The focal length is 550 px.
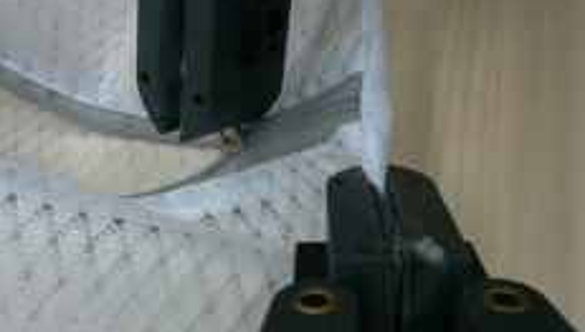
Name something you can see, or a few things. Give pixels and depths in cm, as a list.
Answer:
- zipper [302, 122]: 13.4 cm

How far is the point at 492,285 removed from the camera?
0.068 meters

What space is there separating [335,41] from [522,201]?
0.064 m

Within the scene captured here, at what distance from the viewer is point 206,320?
9.6 centimetres

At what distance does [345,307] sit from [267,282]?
0.036 metres

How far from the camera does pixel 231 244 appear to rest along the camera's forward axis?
0.332ft

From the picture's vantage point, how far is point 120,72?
6.53 inches

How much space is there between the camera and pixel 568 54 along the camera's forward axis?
15.3 centimetres

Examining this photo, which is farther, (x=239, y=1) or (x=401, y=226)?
(x=239, y=1)

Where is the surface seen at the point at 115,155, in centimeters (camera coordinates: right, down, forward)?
(-4.6, -0.3, 14.7)

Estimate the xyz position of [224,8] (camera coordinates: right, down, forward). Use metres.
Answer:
(-0.012, -0.029, 0.103)

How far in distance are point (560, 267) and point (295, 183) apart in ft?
0.205

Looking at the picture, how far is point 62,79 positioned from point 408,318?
0.436ft

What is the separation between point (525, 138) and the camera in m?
0.138

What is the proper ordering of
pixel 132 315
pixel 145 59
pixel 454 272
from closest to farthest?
pixel 454 272 < pixel 132 315 < pixel 145 59

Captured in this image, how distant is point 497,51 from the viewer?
6.13 inches

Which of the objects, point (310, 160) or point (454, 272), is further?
point (310, 160)

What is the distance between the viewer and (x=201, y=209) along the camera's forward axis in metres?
0.108
